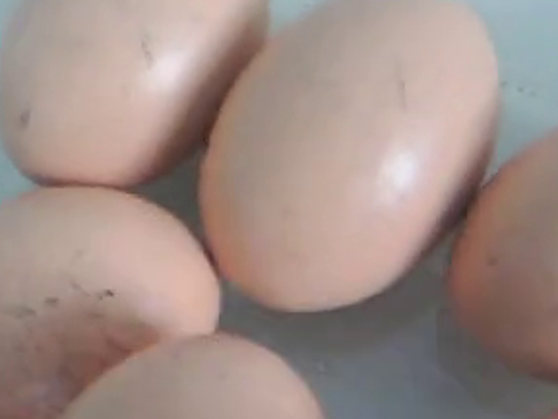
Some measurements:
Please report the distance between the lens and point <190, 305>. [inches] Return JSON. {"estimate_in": 5.8}
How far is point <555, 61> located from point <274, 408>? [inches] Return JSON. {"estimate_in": 4.4}
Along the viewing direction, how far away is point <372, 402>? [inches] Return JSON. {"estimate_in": 7.1}
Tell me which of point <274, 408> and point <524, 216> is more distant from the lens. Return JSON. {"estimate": "point <524, 216>"}
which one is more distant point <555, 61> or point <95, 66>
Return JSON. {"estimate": "point <555, 61>"}
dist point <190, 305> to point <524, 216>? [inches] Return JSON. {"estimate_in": 2.0}
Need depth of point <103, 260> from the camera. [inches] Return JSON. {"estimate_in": 5.7}
